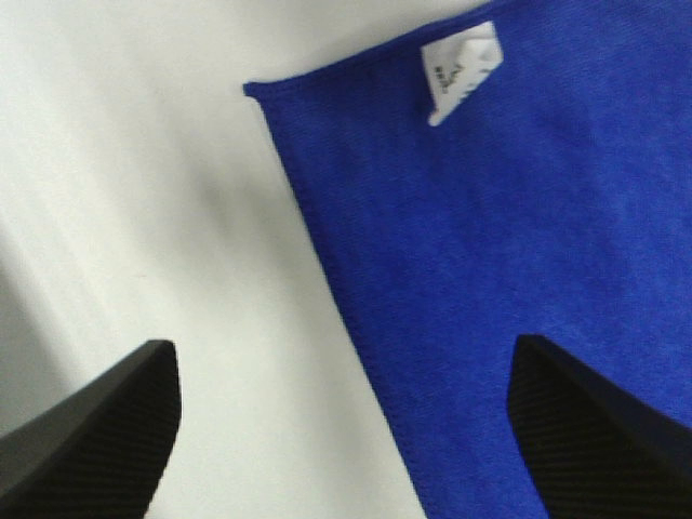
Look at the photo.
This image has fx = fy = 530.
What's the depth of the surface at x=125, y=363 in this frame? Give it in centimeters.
10.2
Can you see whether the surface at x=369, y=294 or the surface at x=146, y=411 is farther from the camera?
surface at x=369, y=294
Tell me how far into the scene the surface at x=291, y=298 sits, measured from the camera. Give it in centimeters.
19.7
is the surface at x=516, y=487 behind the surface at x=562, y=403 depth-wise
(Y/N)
Y.
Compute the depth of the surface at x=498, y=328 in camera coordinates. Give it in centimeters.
20.2
